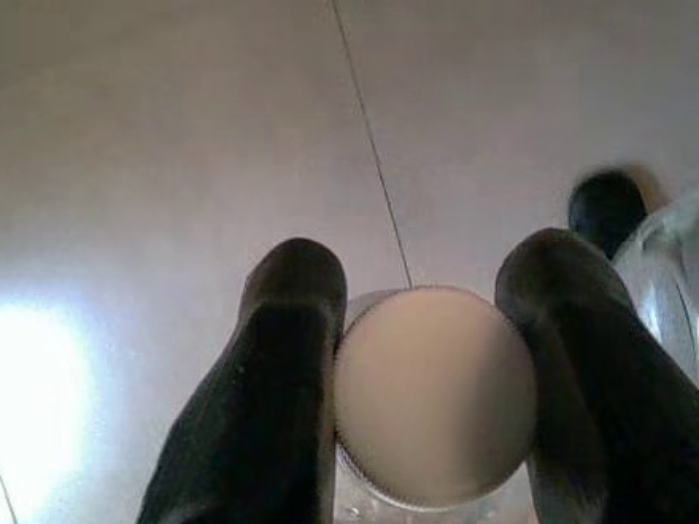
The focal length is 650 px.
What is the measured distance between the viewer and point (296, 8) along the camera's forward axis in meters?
0.670

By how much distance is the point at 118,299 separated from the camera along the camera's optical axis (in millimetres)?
768

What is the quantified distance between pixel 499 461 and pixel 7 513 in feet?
3.180

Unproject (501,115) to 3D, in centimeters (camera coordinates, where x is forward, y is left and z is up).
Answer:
(63.7, -15.1, 14.7)

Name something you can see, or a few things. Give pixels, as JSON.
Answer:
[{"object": "tiled floor", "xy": [107, 178]}, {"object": "clear jar", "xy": [429, 408]}]

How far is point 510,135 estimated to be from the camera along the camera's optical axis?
0.636 metres

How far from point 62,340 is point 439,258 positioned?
47.0cm

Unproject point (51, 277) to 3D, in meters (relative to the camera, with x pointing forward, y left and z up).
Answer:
(0.794, 0.358, -0.018)

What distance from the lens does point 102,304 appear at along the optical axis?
776mm

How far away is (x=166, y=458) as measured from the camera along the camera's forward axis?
0.066 meters

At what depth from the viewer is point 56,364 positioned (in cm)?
80.9

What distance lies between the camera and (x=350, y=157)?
2.198 feet

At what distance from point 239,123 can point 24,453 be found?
0.513m

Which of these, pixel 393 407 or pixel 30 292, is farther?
pixel 30 292

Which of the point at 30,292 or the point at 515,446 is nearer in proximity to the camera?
the point at 515,446

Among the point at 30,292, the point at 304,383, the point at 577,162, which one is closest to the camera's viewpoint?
the point at 304,383

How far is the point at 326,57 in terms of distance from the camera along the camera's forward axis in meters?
0.667

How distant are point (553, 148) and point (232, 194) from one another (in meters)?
0.340
